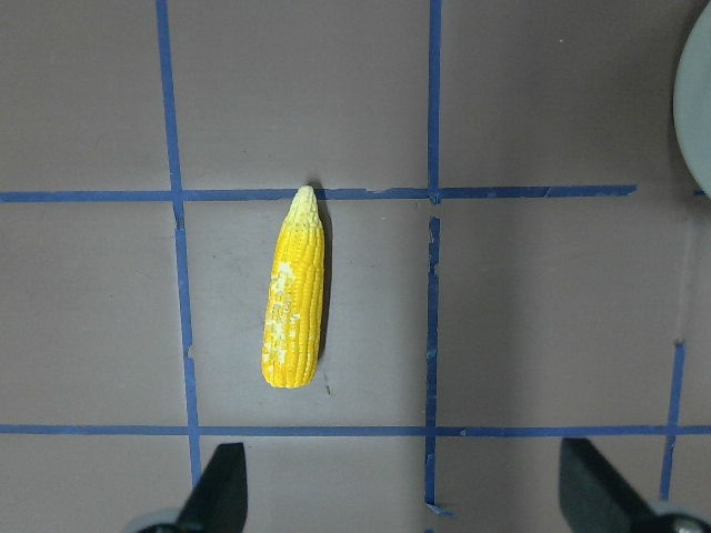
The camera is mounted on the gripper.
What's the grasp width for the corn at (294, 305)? 4.7 centimetres
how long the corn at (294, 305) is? 18.4 centimetres
